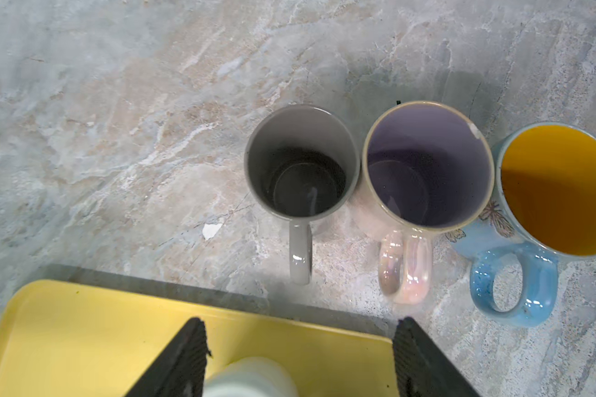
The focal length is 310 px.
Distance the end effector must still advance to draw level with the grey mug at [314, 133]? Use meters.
Something like 0.178 meters.
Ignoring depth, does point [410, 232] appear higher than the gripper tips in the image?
Yes.
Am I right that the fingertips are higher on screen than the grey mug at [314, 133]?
No.
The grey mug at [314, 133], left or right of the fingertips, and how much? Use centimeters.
That's 1.7 centimeters right.
